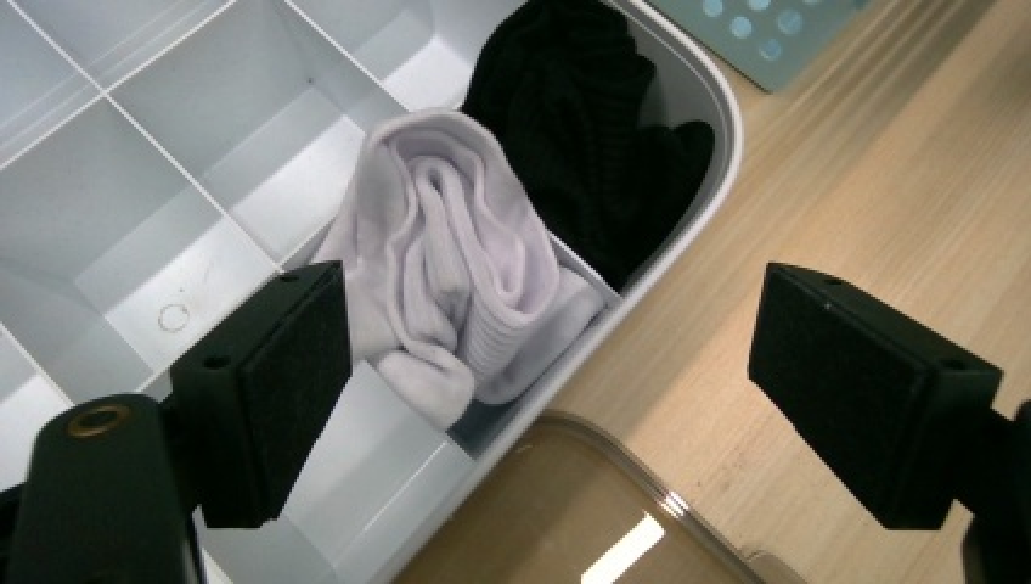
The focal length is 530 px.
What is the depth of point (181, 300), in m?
0.199
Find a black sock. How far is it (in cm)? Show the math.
Location: (584, 135)
Edges: (524, 184), (652, 84)
Span in pixels = √((652 − 524)² + (184 − 84)²) = 162 px
Physical span ≈ 4.7 cm
Distance from the camera = focal length × physical span ÷ span in pixels = 530 × 4.7 ÷ 162 = 15.4 cm
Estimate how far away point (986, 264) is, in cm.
22.0
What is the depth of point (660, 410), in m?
0.200
